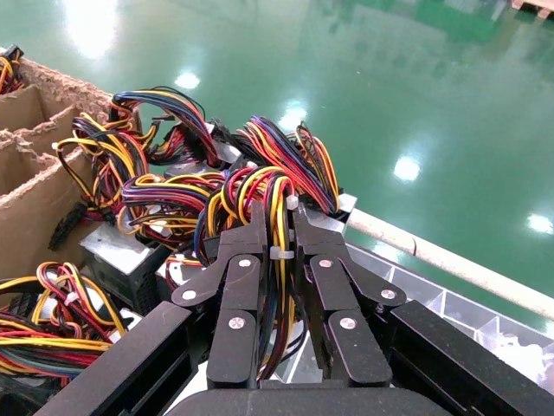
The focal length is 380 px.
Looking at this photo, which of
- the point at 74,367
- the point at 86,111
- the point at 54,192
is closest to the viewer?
the point at 74,367

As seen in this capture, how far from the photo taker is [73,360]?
21.7 cm

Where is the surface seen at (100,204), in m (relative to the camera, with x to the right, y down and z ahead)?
(-0.175, -0.003, 0.364)

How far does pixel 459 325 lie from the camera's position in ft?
1.815

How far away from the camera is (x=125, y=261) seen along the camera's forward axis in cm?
33.4

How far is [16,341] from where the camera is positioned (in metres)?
0.207

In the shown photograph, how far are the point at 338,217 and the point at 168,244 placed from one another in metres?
0.194

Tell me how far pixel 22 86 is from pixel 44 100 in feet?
0.101

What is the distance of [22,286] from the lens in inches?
10.17

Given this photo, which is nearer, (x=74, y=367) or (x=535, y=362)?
(x=74, y=367)

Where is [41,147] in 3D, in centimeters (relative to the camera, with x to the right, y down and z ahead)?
(-27.6, -7.1, 42.4)

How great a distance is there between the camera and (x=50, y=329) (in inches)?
9.45

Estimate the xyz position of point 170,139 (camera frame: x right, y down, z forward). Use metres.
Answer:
(-0.119, -0.076, 0.418)

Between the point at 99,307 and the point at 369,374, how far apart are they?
0.775ft

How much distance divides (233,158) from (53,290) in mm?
258

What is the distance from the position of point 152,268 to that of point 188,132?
156mm

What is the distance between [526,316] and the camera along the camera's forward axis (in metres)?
0.542

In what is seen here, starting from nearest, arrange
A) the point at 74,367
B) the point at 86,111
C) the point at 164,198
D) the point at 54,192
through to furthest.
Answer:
the point at 74,367, the point at 164,198, the point at 54,192, the point at 86,111

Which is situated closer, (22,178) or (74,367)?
(74,367)

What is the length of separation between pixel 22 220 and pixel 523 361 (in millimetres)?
608

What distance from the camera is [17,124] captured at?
1.509ft

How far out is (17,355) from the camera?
0.208 m

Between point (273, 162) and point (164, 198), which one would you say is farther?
point (273, 162)
